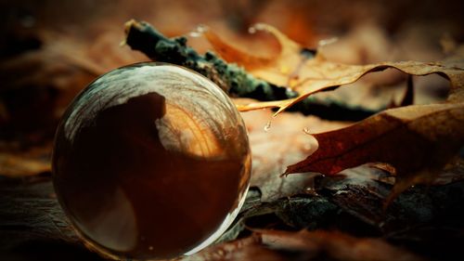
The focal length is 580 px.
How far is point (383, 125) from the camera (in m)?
0.159
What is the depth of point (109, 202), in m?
0.151
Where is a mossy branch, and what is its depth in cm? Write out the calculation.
Location: (229, 73)
Endpoints: (125, 31), (363, 118)
Apparent size = √((363 - 125)² + (118 - 31)²) = 253 px
Physical size ≈ 9.0 cm
Distance from the camera = focal length × physical size / apparent size = 580 × 9.0 / 253 = 20.6 cm
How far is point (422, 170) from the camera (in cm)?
15.1
